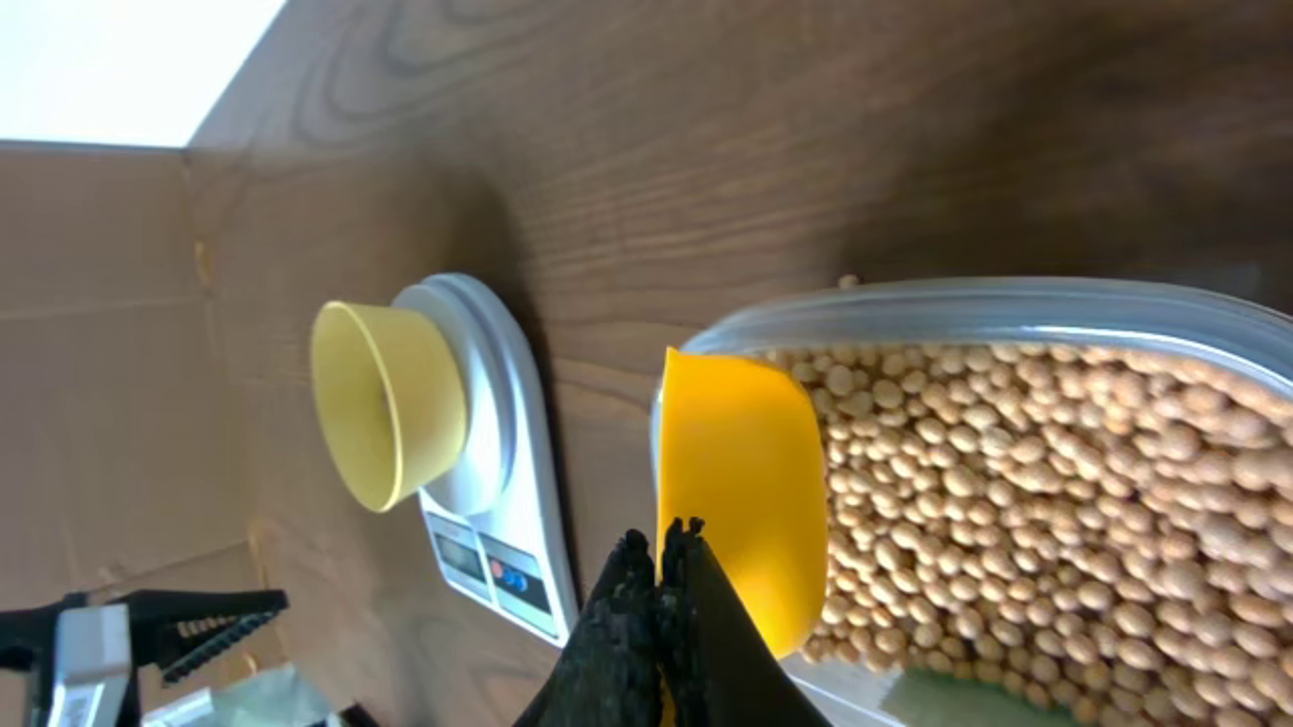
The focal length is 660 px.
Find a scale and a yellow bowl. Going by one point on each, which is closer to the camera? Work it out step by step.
Scale: at (491, 507), depth ≈ 39.2 cm
Yellow bowl: at (388, 382), depth ≈ 32.2 cm
Comparison: 32.2 < 39.2
Closer to the camera: yellow bowl
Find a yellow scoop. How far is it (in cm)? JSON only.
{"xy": [742, 467], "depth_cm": 11.6}
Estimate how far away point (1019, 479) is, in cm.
16.3
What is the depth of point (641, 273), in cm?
29.9
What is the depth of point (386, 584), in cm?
62.3
